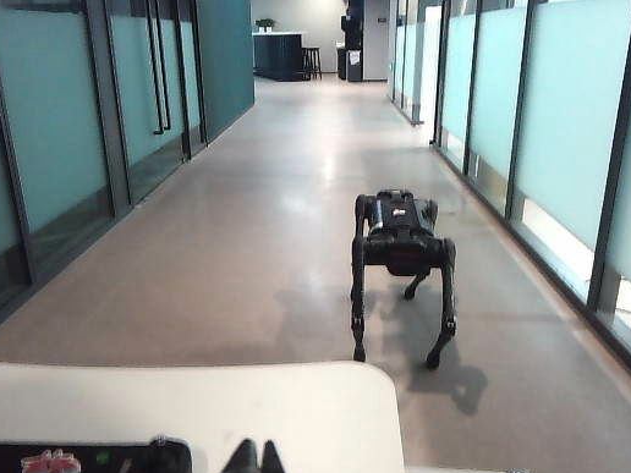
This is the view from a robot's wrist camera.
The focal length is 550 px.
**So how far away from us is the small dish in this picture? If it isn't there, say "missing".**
missing

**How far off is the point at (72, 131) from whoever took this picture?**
9.6 feet

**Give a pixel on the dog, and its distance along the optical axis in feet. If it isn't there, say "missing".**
(404, 262), 5.9 feet

